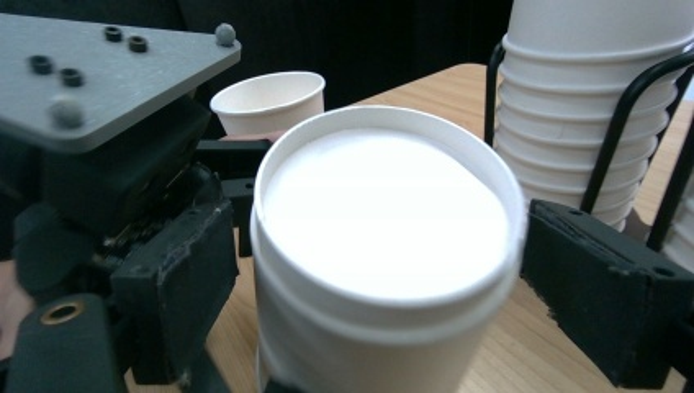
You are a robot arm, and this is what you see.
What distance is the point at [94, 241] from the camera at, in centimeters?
Looks like 10.4 cm.

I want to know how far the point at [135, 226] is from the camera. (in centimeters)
10.8 cm from the camera.

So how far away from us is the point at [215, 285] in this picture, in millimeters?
I'd say 80 mm.

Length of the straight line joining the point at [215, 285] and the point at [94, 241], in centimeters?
They're about 5.2 cm apart.

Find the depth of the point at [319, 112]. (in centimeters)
The depth is 26.6 cm.

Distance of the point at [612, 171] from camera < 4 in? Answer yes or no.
no

